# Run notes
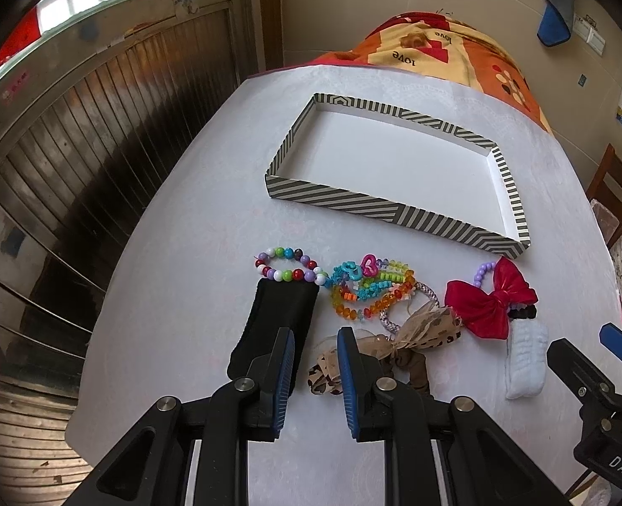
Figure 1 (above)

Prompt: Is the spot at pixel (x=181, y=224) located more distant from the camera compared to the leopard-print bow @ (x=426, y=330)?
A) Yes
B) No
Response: A

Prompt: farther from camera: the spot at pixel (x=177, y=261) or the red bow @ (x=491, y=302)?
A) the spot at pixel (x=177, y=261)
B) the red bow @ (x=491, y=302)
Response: A

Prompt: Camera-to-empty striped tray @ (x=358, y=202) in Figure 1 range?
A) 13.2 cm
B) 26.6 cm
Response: B

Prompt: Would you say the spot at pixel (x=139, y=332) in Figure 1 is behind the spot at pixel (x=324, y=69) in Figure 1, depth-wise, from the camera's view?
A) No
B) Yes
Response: A

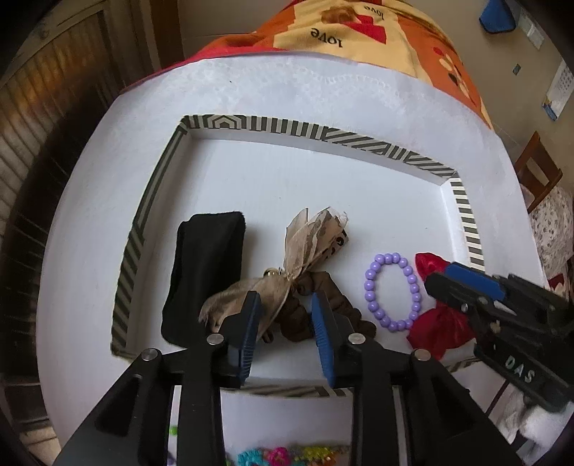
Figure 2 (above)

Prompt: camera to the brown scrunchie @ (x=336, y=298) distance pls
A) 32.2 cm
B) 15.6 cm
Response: B

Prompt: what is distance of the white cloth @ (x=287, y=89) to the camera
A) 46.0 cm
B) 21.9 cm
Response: B

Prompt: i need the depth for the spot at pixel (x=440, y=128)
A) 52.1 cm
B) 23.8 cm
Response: B

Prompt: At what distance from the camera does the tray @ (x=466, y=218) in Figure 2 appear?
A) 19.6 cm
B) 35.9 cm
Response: A

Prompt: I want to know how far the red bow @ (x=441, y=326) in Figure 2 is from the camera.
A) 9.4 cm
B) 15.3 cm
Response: B

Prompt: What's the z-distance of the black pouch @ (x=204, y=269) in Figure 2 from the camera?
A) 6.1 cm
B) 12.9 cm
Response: B

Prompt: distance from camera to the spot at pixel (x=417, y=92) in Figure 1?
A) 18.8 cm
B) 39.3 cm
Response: B

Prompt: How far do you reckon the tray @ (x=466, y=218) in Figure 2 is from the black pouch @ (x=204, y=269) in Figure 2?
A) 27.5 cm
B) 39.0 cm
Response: A

